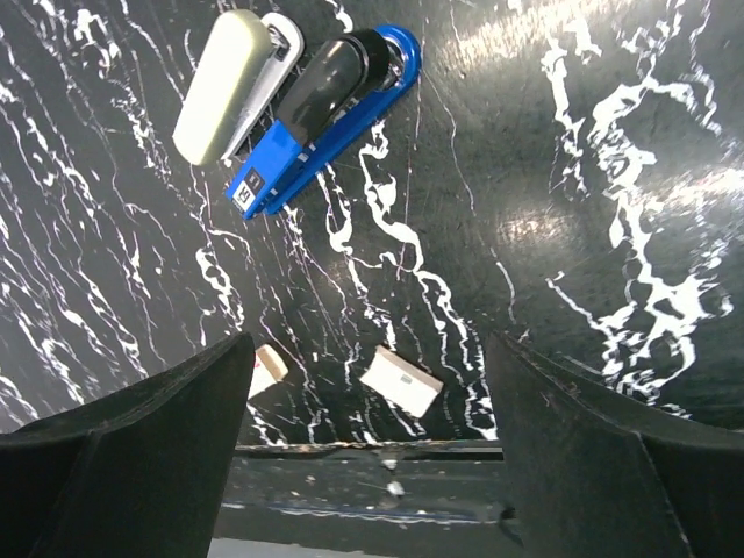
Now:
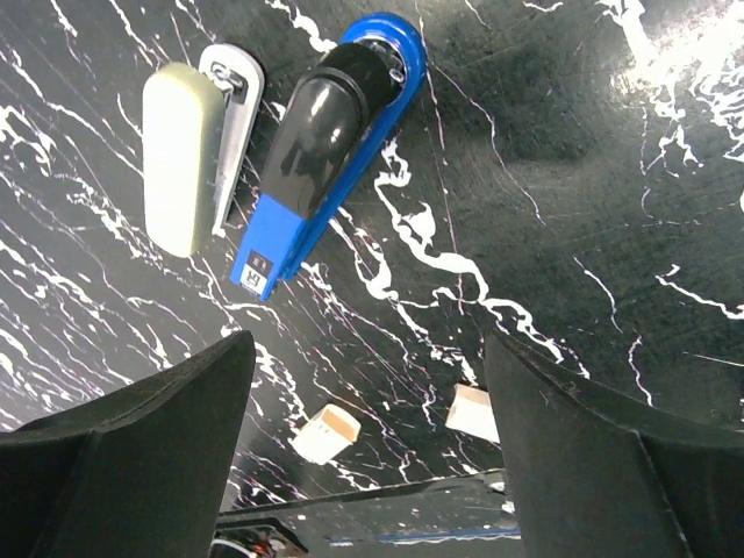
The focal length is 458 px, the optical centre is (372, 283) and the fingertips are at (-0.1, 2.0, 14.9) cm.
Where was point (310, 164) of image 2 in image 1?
[318, 99]
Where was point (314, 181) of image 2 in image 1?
[318, 115]
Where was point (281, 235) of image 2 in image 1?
[279, 158]
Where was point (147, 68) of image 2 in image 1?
[218, 14]
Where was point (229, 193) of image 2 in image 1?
[246, 129]
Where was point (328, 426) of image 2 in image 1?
[262, 363]
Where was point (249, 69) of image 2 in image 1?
[295, 37]
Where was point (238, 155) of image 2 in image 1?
[264, 100]
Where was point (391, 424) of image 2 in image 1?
[314, 377]
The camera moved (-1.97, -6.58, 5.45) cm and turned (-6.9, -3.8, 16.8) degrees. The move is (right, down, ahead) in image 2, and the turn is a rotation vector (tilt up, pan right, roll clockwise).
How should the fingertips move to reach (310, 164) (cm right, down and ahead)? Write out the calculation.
In image 1: (318, 99)
Lens distortion: small
Without the rotation = (318, 99) rotated by (6.9, 3.8, -16.8) degrees = (285, 55)
Shift in y = 55 - 164 = -109 px
Pixels from centre = 55 - 283 = -228 px
Depth = (focal length * move down - pixels from centre * move ahead) / shift = (458 * (-6.58) - (-228) * 5.45) / (-109) = (-3013.64 - (-1242.6)) / (-109) = -1771.04 / (-109) = 16.2 cm
Right of the camera = (x - centre x) * depth / focal length = (310 - 372) * 16.2 / 458 = -2.2 cm
Down from the camera = (y - centre y) * depth / focal length = (164 - 283) * 16.2 / 458 = -4.2 cm
Offset = (right, down, depth) - fingertips = (-2.2, -4.2, 16.2) - (-0.1, 2.0, 14.9) = (-2.1, -6.2, 1.3) cm
Between the fingers? no
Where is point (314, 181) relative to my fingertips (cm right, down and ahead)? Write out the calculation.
In image 1: (318, 115)
Lens distortion: small
Without the rotation = (318, 115) rotated by (6.9, 3.8, -16.8) degrees = (290, 72)
Shift in y = 72 - 181 = -109 px
Pixels from centre = 72 - 283 = -211 px
Depth = (focal length * move down - pixels from centre * move ahead) / shift = (458 * (-6.58) - (-211) * 5.45) / (-109) = (-3013.64 - (-1149.95)) / (-109) = -1863.69 / (-109) = 17.1 cm
Right of the camera = (x - centre x) * depth / focal length = (314 - 372) * 17.1 / 458 = -2.2 cm
Down from the camera = (y - centre y) * depth / focal length = (181 - 283) * 17.1 / 458 = -3.8 cm
Offset = (right, down, depth) - fingertips = (-2.2, -3.8, 17.1) - (-0.1, 2.0, 14.9) = (-2.1, -5.8, 2.2) cm
Between the fingers? no
